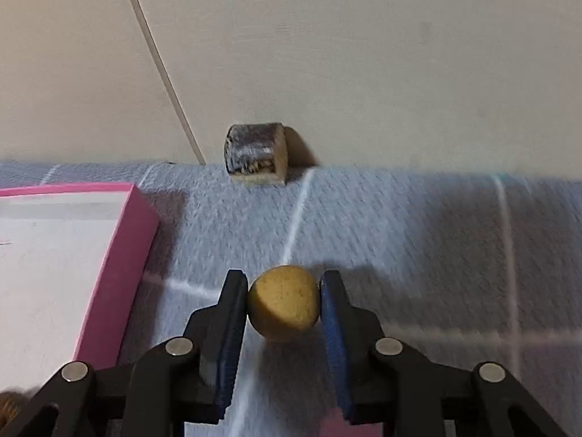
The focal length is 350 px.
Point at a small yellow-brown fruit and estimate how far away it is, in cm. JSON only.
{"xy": [285, 302], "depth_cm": 10.6}
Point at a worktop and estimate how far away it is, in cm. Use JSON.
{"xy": [545, 274], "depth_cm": 12.3}
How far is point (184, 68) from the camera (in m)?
0.18
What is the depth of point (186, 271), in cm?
16.5
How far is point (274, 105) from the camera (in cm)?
18.6
